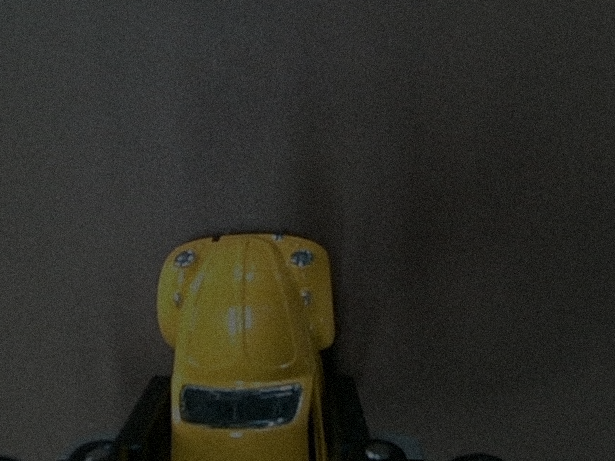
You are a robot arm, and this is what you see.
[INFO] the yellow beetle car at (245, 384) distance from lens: 5.1 in.
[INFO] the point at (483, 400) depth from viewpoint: 6.3 in.
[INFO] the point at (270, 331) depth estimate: 5.2 in.
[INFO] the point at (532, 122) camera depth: 5.8 in.
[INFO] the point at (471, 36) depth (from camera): 5.7 in.
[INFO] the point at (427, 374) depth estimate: 6.3 in.
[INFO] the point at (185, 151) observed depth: 6.0 in.
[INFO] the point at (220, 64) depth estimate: 5.8 in.
